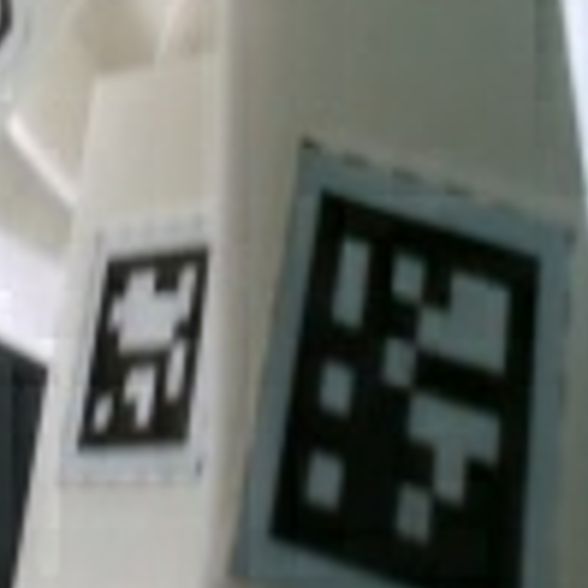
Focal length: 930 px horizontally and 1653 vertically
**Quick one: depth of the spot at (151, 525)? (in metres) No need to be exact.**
0.15 m

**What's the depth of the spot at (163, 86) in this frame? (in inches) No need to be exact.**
7 in

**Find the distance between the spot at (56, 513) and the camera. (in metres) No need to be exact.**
0.15 m

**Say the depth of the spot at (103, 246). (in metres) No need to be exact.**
0.17 m

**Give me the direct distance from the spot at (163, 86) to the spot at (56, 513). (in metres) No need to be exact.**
0.05 m

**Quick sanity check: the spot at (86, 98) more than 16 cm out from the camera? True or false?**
true

